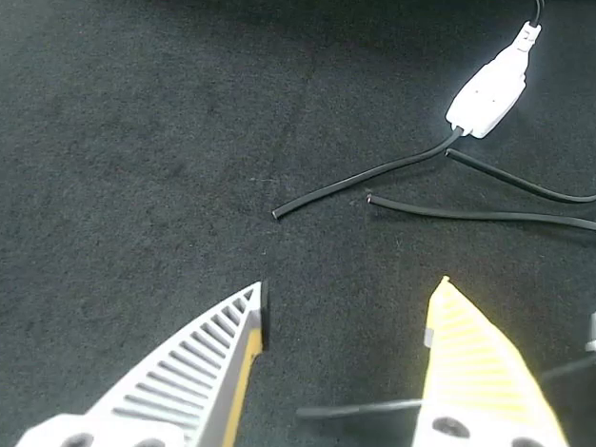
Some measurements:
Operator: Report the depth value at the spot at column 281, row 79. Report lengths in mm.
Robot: 288
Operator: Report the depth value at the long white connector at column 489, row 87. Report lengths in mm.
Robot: 267
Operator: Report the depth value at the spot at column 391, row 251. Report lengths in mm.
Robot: 232
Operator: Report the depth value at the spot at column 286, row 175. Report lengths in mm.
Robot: 250
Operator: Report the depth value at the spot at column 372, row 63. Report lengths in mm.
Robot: 301
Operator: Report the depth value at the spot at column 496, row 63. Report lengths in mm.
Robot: 268
